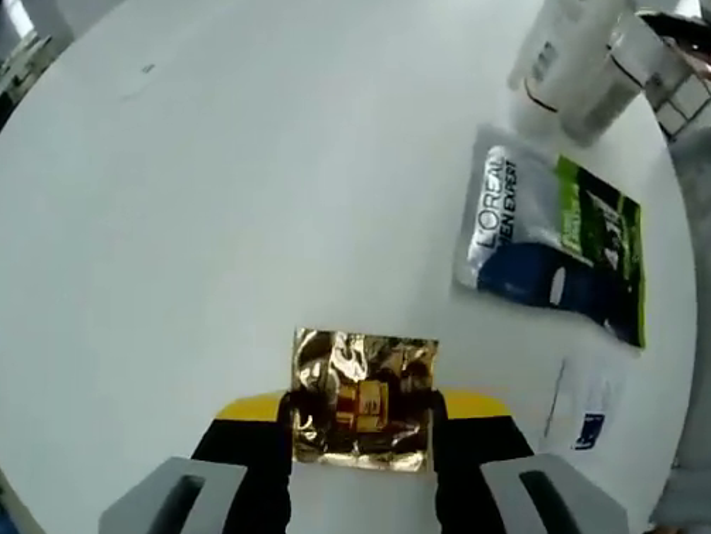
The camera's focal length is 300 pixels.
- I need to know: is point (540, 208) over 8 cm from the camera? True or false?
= true
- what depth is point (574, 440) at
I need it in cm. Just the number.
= 11.4
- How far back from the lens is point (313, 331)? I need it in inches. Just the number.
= 5.0
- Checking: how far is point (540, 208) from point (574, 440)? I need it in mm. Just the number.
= 138
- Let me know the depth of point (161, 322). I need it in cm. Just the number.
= 12.9
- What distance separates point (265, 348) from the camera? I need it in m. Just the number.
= 0.128
